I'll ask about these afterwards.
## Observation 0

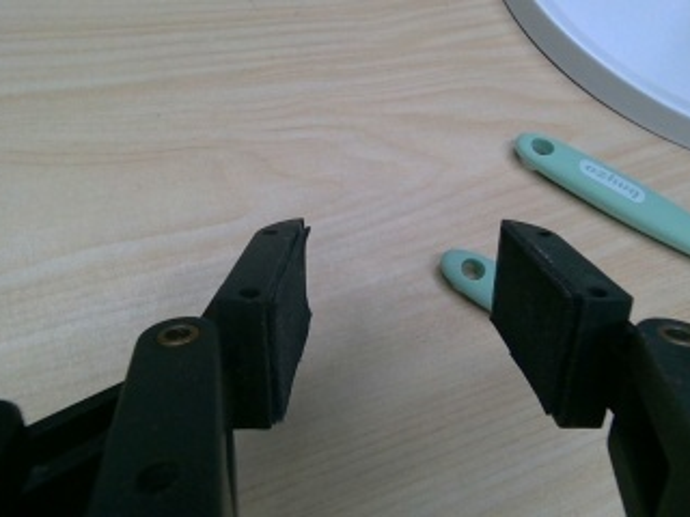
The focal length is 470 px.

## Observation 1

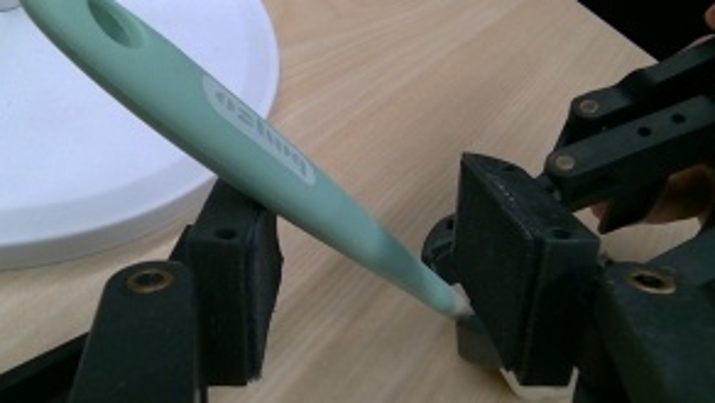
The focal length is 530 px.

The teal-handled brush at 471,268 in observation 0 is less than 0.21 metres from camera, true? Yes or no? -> Yes.
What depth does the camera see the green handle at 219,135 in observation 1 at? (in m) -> Approx. 0.080 metres.
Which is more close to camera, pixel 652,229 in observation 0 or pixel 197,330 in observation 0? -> Pixel 197,330 in observation 0.
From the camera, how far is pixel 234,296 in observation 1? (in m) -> Approx. 0.079 metres.
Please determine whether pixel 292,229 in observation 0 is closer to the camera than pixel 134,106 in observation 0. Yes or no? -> Yes.
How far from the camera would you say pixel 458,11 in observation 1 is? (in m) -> Approx. 0.343 metres.
